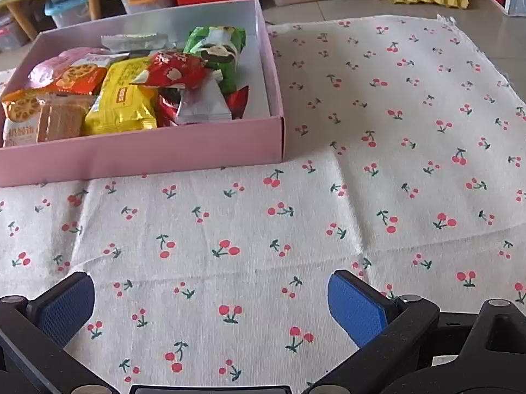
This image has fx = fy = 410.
After mirroring the image top-to-bottom, is the red snack packet at x=169, y=69 on the left or right side?
Left
Which direction, right or left, would you tug the yellow pouch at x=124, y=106 to get it nearer the middle of the image?
Right
